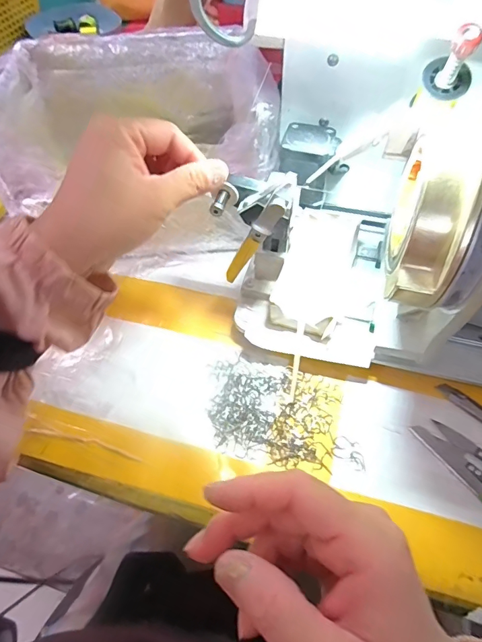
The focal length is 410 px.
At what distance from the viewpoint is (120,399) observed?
336 mm

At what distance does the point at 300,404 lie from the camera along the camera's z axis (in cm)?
32.7

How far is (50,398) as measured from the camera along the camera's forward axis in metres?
0.346

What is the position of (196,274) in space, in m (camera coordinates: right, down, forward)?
(-0.045, -0.047, 0.420)

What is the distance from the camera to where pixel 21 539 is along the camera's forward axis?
1.020m

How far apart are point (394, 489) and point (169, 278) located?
0.894ft

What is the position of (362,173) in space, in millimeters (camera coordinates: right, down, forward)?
(119, -145, 405)

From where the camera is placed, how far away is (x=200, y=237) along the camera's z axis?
40.0cm

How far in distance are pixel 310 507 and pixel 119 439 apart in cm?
20.3

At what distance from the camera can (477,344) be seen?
1.083ft

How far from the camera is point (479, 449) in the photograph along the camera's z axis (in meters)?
0.305

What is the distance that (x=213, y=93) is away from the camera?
1.401 ft

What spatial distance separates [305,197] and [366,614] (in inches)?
12.15

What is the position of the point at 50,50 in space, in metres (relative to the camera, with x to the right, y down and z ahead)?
(-0.186, -0.264, 0.405)

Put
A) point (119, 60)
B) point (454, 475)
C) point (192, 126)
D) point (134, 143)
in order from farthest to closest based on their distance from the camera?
point (192, 126), point (119, 60), point (454, 475), point (134, 143)

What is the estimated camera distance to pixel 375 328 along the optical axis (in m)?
0.329

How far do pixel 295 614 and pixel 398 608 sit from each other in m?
0.036

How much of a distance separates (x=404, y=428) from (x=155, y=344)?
213mm

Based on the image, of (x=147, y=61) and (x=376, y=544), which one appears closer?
(x=376, y=544)

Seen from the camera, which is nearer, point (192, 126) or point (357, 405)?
point (357, 405)

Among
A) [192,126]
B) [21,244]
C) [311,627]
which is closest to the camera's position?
[311,627]

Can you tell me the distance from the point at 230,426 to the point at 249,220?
0.154 m

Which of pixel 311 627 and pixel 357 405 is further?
pixel 357 405
